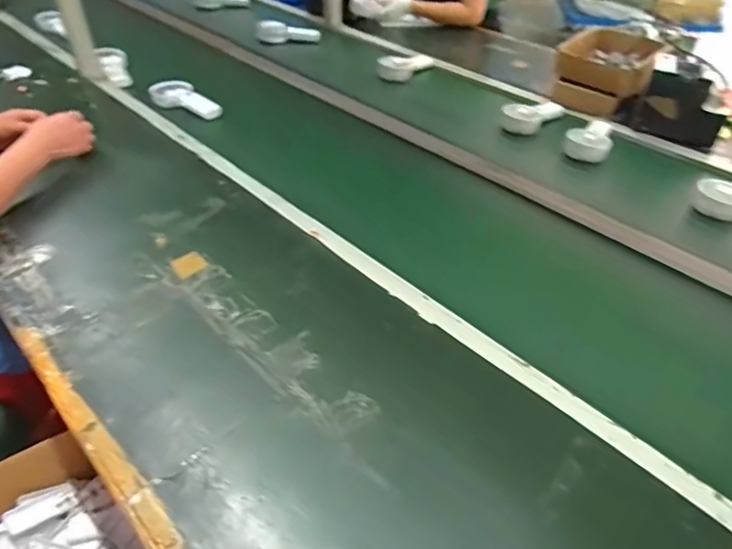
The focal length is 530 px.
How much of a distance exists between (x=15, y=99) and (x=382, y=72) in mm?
834

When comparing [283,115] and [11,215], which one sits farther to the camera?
[283,115]

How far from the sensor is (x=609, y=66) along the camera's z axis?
1247 millimetres

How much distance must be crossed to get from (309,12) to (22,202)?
1277mm

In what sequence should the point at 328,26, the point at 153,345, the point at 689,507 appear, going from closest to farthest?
1. the point at 689,507
2. the point at 153,345
3. the point at 328,26

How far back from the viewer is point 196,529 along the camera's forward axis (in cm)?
53.7

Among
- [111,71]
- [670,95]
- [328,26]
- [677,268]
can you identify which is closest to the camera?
[677,268]

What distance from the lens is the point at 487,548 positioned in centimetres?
53.8

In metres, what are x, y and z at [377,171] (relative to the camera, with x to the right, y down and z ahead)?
(0.028, -0.227, 1.178)

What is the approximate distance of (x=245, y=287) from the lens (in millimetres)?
791

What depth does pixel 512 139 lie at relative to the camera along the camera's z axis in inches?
48.97

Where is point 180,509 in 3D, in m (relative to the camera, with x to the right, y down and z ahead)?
(-0.184, 0.235, 0.550)

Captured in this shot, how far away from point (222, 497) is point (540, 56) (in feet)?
5.556

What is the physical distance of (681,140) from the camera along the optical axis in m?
1.102

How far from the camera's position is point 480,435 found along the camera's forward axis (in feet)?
1.973

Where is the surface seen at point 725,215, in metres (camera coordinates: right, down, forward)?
(0.640, -0.105, 0.911)

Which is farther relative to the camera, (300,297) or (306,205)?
(306,205)

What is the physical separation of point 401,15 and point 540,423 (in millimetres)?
1501

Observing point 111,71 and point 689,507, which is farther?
point 111,71

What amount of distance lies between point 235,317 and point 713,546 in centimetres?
60.0

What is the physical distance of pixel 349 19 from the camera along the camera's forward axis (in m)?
1.707

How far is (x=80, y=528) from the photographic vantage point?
83.2 cm

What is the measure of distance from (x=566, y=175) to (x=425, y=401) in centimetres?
76.3
